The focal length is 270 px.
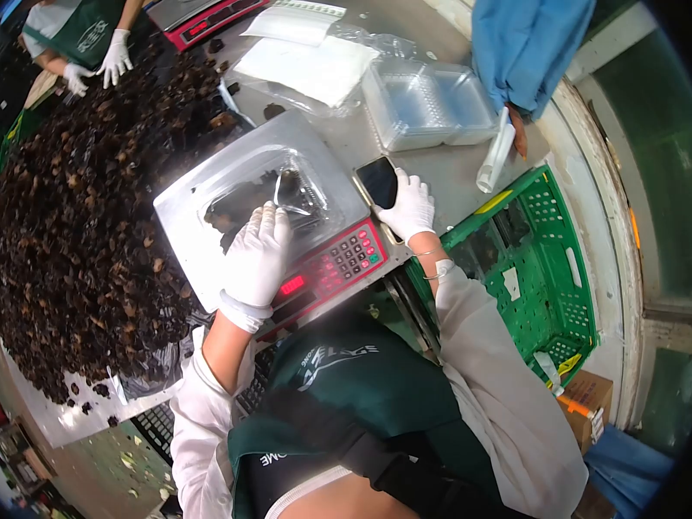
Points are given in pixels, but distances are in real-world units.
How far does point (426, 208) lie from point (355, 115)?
0.250 m

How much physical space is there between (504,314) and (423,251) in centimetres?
49.5

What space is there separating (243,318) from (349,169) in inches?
13.52

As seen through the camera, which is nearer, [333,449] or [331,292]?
[333,449]

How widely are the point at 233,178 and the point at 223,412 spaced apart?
1.095ft

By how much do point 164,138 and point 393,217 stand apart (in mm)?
472

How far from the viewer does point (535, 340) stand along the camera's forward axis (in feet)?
2.329

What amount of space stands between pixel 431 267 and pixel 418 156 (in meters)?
0.247

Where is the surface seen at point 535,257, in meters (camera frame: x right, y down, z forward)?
(0.607, -0.004, 0.690)

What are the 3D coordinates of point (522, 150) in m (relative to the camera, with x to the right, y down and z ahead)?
(0.443, -0.263, 0.511)

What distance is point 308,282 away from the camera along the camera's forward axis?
0.430 metres

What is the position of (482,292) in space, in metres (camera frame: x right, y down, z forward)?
(0.206, 0.049, 0.361)

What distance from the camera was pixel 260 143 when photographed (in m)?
0.371

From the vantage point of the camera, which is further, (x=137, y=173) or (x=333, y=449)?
(x=137, y=173)

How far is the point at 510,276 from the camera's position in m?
0.690

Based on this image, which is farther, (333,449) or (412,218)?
(412,218)

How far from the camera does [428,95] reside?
0.443m

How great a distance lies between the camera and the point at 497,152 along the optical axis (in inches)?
18.34

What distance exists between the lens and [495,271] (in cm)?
69.4

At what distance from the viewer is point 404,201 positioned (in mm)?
438

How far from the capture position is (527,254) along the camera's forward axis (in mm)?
696
